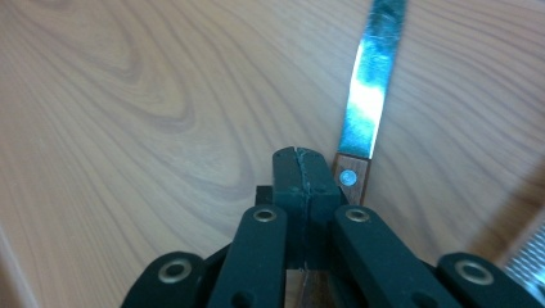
* **the spot at pixel x=420, y=84 z distance from camera:** 4.5 inches
* **the spot at pixel x=183, y=186 camera depth:** 5.0 inches
* **distance the spot at pixel x=48, y=195 to the spot at pixel x=420, y=84:** 7.5 inches
* **camera-to-spot at pixel x=36, y=234 distance:** 5.7 inches
* **range to the spot at pixel x=48, y=195:** 5.8 inches
* **front-most of the spot at pixel x=428, y=227, the spot at pixel x=14, y=104:** the spot at pixel x=428, y=227
